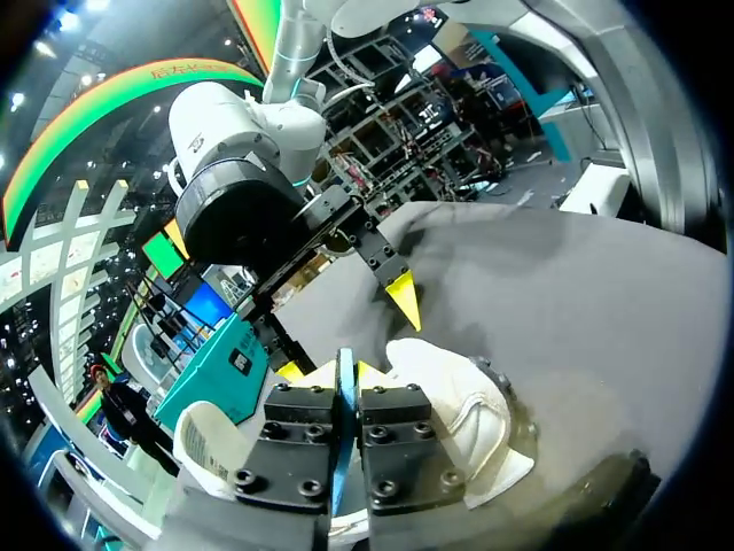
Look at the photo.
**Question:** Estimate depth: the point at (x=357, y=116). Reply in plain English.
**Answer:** Maybe 208.8 cm.

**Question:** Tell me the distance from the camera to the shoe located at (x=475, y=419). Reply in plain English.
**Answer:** It's 7.7 cm away.

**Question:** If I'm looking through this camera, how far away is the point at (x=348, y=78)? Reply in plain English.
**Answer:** 179.9 cm.

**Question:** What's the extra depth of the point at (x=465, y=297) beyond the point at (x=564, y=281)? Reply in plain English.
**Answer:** Roughly 10.3 cm farther from the camera.

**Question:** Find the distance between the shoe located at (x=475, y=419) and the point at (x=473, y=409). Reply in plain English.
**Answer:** My estimate is 0.5 cm.

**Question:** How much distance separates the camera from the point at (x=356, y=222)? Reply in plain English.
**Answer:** 16.3 cm or so.

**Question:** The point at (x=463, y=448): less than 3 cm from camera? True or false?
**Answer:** False

